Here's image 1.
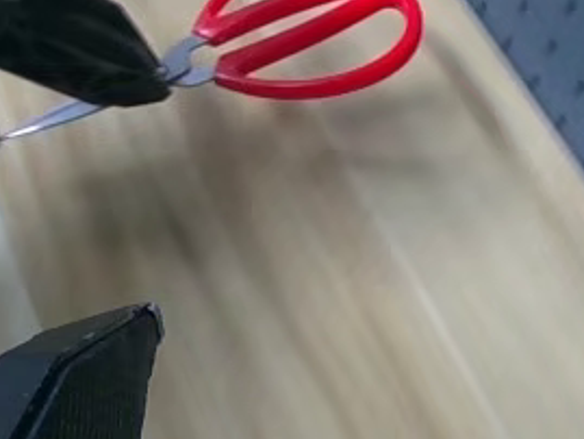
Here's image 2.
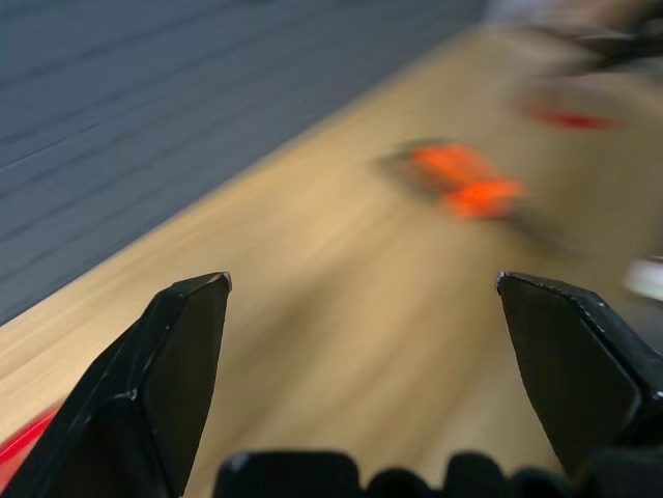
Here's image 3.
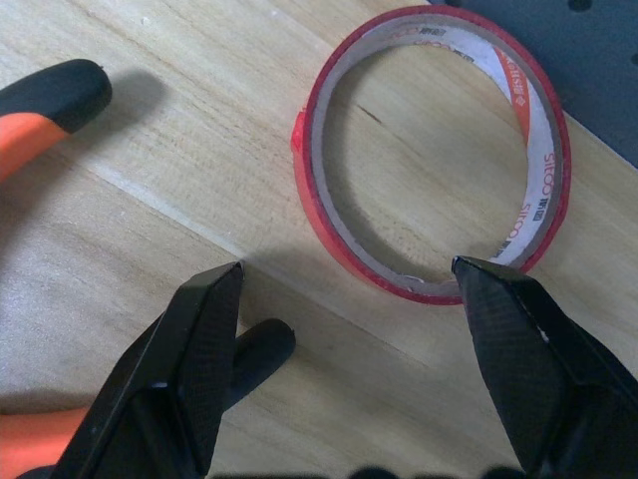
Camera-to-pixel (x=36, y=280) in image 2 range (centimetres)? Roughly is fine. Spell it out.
Twenty-five centimetres
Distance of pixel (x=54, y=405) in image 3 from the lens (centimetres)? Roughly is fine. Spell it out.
Ten centimetres
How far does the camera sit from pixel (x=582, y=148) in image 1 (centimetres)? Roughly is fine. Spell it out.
Thirty-six centimetres
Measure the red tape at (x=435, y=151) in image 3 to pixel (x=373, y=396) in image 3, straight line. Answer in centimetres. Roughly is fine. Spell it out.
Nine centimetres
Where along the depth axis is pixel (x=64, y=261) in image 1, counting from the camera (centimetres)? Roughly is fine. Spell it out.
Thirty-five centimetres
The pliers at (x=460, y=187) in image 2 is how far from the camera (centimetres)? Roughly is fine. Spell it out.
Thirty-five centimetres
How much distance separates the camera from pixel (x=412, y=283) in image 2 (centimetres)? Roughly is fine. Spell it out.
Thirty centimetres
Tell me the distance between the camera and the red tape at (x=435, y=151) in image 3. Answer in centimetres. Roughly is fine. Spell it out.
Thirteen centimetres
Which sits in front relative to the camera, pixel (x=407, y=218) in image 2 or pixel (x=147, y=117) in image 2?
Pixel (x=147, y=117) in image 2
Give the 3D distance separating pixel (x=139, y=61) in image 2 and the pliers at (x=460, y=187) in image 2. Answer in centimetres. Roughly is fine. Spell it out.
Twenty-six centimetres
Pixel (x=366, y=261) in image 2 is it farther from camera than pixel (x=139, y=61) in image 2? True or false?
True
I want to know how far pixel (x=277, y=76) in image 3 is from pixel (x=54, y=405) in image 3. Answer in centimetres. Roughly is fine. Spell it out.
Eleven centimetres
